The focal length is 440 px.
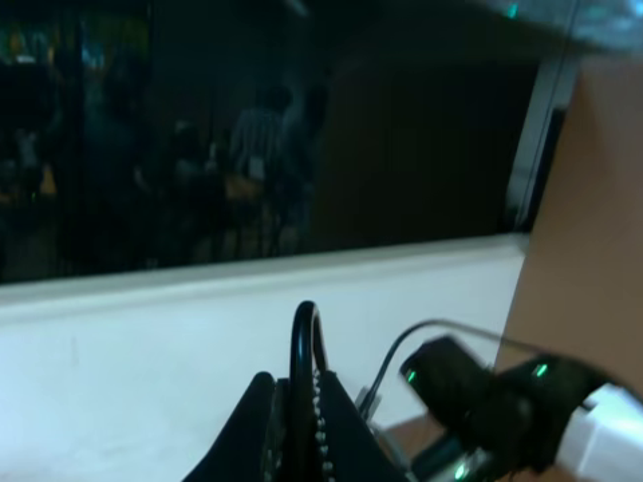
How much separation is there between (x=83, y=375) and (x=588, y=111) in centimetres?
97.9

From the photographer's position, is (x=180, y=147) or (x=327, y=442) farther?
(x=180, y=147)

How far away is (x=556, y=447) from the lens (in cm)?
32.8

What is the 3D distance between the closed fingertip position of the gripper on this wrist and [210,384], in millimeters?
582

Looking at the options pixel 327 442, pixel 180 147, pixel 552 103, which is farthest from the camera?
pixel 552 103

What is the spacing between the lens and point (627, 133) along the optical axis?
0.818 m

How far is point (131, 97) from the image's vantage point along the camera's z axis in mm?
535

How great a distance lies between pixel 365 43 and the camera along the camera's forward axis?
704 millimetres

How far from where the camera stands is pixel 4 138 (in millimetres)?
470

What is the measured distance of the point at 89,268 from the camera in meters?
0.560

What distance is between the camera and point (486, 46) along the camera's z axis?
0.864 metres

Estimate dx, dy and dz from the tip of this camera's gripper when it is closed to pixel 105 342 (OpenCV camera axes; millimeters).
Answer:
(-260, 91, 424)

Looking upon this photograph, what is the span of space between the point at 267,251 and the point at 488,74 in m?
0.575

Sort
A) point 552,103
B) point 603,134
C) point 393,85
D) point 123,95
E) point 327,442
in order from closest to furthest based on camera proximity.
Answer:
point 327,442 → point 123,95 → point 393,85 → point 603,134 → point 552,103

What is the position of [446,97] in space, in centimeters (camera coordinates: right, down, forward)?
(23.6, -27.3, 83.9)

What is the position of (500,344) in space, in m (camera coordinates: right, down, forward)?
(0.423, 0.247, 1.056)

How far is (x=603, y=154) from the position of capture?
0.853 m

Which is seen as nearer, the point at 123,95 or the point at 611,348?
the point at 123,95

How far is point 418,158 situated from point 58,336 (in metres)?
0.664

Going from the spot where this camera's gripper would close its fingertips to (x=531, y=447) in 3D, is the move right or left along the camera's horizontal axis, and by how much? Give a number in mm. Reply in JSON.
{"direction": "right", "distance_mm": 166}

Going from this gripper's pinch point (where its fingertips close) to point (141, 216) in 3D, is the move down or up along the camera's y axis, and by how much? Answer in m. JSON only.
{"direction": "up", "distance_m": 0.068}

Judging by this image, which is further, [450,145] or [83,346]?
[450,145]

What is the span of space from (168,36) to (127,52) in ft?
0.182

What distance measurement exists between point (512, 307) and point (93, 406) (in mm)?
884

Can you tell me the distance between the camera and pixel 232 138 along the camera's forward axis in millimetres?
625

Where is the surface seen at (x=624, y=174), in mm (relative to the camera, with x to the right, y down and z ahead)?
(557, -122, 826)

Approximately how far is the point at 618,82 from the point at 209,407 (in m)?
0.913
